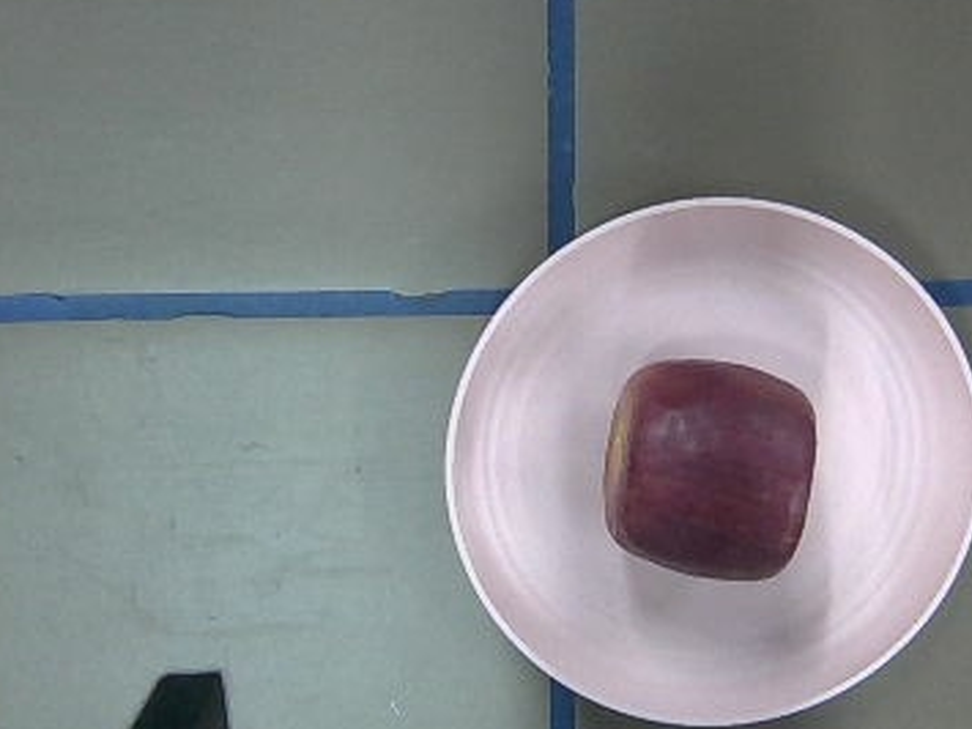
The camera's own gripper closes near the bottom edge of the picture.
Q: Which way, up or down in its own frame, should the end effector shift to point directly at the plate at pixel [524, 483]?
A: For pointing at the plate at pixel [524, 483], the required vertical shift in the end effector's frame is down.
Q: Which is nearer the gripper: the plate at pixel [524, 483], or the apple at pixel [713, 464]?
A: Closer one's the apple.
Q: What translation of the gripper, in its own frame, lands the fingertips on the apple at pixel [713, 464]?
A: Move the gripper 45 mm right, 36 mm down and 252 mm forward.
